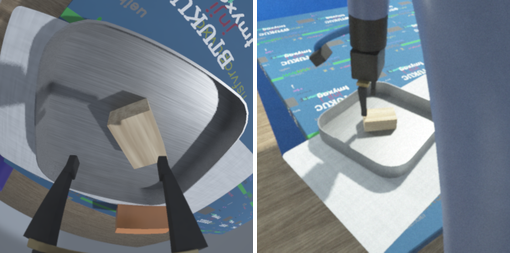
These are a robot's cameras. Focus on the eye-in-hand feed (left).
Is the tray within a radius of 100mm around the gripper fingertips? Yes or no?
Yes
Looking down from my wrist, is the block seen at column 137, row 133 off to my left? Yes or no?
No
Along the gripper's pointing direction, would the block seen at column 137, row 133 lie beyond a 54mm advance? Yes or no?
No
